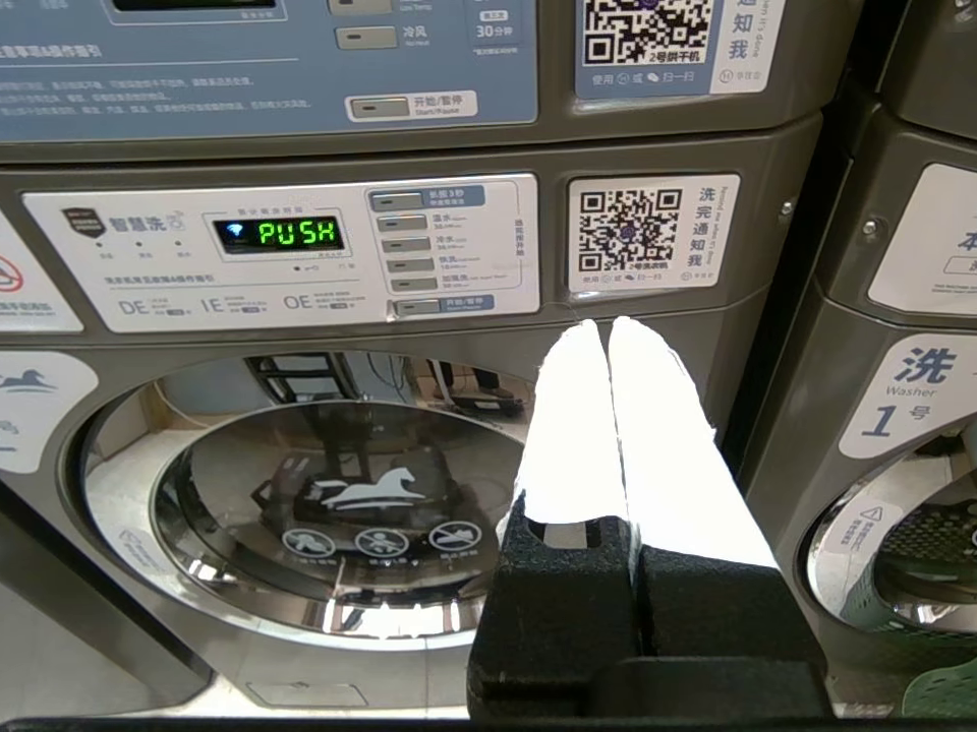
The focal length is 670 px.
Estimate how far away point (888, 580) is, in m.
0.713
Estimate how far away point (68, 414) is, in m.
0.483
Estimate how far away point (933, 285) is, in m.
0.418
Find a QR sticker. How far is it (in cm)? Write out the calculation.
Position in the image: (641, 32)
Edge pixels: (584, 33), (710, 33)
Size in the image = 710 - 584 = 126 px
True size ≈ 6.1 cm
Depth = focal length * true size / size in the image = 670 * 6.1 / 126 = 32.4 cm
